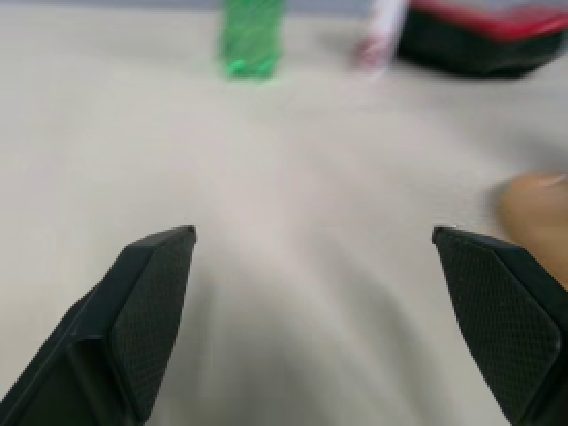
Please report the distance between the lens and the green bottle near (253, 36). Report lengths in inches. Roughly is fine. ~13 inches.
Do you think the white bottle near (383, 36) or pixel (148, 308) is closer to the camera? Pixel (148, 308).
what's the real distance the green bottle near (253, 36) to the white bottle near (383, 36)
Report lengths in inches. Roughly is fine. ~6 inches.
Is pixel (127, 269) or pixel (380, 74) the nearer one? Pixel (127, 269).
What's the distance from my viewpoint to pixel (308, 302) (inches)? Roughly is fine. ~6 inches.
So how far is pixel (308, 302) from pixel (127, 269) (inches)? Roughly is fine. ~4 inches.
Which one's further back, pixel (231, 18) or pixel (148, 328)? Pixel (231, 18).
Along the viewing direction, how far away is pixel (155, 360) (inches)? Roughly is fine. ~3 inches.
